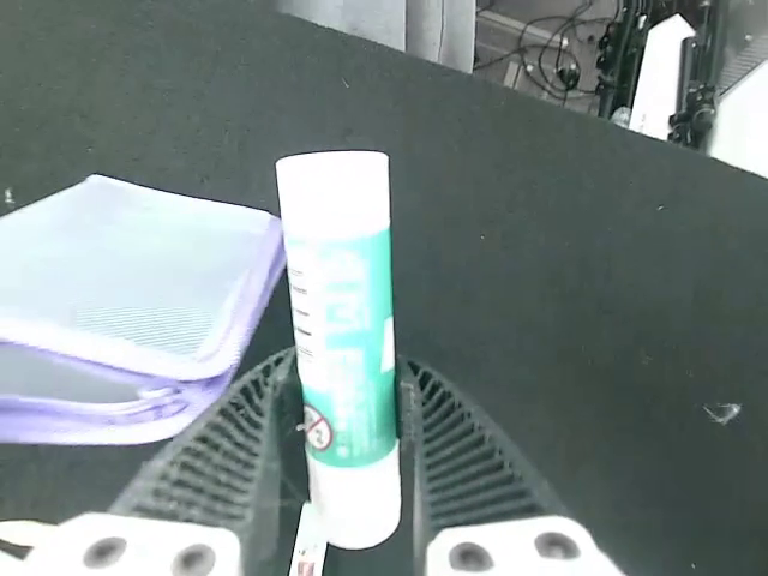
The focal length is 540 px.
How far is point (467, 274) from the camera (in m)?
0.347
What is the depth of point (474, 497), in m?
0.087
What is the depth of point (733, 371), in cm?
33.7
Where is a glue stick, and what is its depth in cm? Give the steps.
Position in the image: (342, 337)
Edge pixels: (297, 352), (394, 348)
Size in pixels = sqrt((394 - 297)**2 + (352 - 348)**2) = 97 px
Physical size ~ 2.2 cm
Distance from the camera = focal length * physical size / size in pixels = 540 * 2.2 / 97 = 12.2 cm
